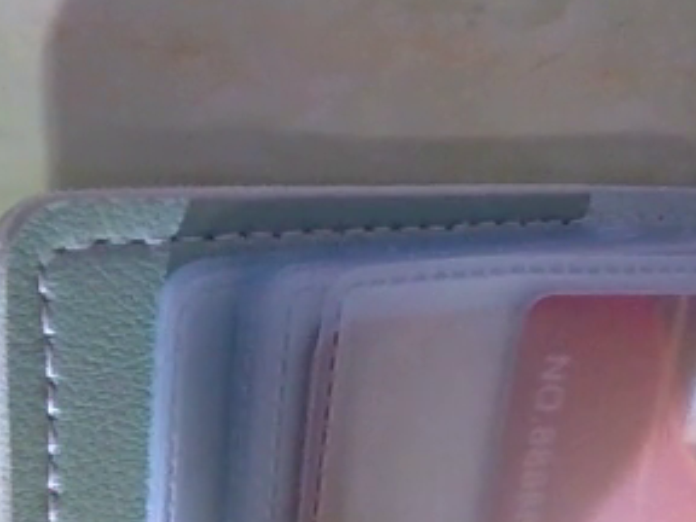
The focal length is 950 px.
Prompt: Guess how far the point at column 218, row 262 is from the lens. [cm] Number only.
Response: 7.4

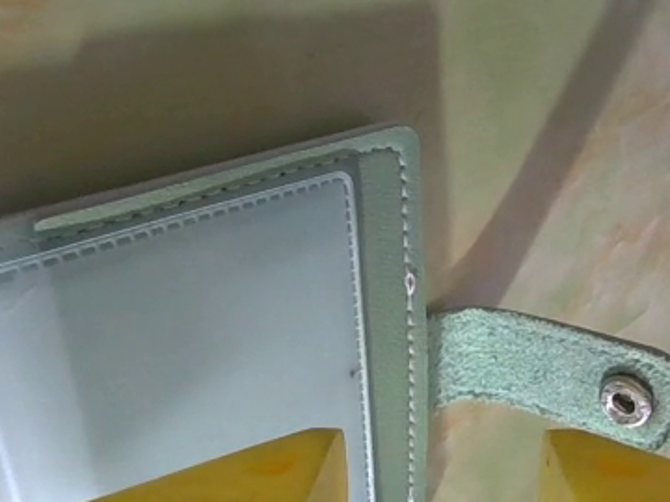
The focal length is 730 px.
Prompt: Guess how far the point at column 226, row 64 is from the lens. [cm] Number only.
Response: 10.1

